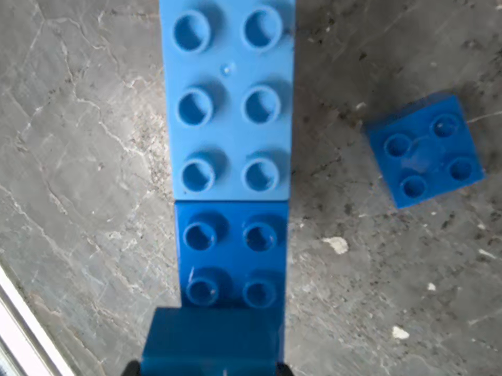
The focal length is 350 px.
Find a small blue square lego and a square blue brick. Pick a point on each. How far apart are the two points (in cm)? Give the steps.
Small blue square lego: at (209, 359), depth ≈ 8.3 cm
Square blue brick: at (230, 236), depth ≈ 9.6 cm
Gap across the image ≈ 2.5 cm
Depth gap = 9.6 - 8.3 = 1.3 cm
Straight-line distance = √(gap across the image² + depth gap²) = √(2.5² + 1.3²) = 2.8 cm
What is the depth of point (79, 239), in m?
0.214
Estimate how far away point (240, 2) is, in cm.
7.9
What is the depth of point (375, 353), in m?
0.180
